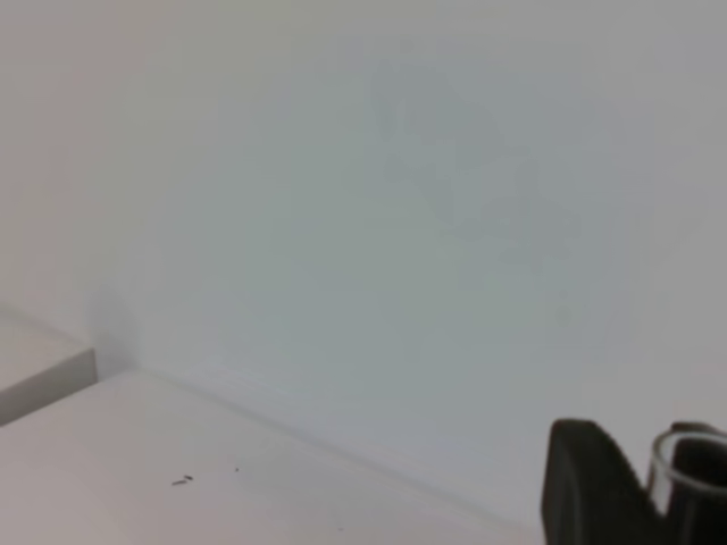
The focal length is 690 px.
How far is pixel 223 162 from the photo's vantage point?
40.5 cm

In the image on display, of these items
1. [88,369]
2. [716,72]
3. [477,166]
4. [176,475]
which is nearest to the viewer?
[716,72]

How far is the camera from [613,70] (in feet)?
0.902

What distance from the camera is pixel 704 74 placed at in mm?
258

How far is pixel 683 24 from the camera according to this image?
257mm

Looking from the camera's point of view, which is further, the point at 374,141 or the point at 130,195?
the point at 130,195

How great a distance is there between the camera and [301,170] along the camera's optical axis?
376mm

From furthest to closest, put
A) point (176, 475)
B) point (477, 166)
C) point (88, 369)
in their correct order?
point (88, 369) > point (176, 475) > point (477, 166)

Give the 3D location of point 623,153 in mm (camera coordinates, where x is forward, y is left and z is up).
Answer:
(282, -110, 56)

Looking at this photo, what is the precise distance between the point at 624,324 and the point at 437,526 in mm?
149

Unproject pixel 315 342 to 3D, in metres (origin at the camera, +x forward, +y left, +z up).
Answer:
(0.417, 0.022, -0.030)

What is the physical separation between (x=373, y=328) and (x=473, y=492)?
0.104 meters

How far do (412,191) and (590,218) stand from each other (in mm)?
87

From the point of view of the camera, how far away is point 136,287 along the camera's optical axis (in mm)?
496

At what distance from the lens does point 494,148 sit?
31.1 cm

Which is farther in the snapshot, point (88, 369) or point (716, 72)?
point (88, 369)

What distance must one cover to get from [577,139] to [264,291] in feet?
0.695

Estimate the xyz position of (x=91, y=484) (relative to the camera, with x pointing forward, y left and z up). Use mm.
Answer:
(405, 151, -111)

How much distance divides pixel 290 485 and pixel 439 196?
191 mm

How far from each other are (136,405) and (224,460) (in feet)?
0.314

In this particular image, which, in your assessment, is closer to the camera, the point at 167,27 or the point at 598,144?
the point at 598,144

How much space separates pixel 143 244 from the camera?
472 millimetres

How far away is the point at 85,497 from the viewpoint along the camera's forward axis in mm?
393
